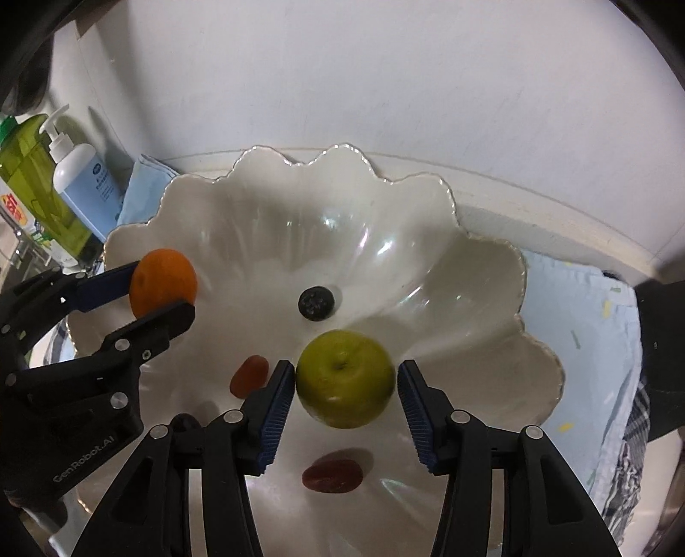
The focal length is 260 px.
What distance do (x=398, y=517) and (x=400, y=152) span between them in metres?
0.222

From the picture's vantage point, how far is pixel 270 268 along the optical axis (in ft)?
0.594

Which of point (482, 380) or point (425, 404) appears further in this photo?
point (482, 380)

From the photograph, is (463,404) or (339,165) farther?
(339,165)

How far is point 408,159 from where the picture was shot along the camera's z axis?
166mm

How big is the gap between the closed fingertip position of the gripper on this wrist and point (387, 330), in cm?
4.0

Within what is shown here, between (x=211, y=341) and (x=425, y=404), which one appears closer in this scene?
(x=425, y=404)

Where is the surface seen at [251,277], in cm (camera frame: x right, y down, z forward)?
(-6.7, -1.2, 18.0)

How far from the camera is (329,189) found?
162 millimetres

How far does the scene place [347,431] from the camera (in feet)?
0.438

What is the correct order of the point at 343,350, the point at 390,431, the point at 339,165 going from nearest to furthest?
the point at 343,350
the point at 390,431
the point at 339,165

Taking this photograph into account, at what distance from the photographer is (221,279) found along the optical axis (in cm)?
18.0

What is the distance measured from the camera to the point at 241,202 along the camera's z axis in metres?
0.170

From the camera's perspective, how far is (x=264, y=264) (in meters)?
0.182

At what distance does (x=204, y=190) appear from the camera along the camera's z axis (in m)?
0.159

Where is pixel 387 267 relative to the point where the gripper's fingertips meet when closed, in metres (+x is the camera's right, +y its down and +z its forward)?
(0.024, -0.053, 0.031)

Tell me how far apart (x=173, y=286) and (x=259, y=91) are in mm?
136

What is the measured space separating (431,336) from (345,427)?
7.1 centimetres

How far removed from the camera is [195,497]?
10.7cm

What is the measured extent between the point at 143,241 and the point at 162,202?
3.1 centimetres

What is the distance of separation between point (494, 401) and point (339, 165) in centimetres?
16.2

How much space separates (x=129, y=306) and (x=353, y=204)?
0.579 ft

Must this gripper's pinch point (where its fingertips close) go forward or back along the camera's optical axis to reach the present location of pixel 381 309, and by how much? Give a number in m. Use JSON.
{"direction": "forward", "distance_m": 0.032}

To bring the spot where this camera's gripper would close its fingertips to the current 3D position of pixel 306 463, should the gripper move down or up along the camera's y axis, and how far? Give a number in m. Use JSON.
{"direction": "down", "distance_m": 0.058}

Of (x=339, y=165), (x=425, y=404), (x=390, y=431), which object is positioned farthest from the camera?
(x=339, y=165)

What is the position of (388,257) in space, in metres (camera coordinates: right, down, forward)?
(0.026, -0.023, 0.159)

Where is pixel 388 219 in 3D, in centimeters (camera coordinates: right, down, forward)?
(2.5, -4.6, 15.5)
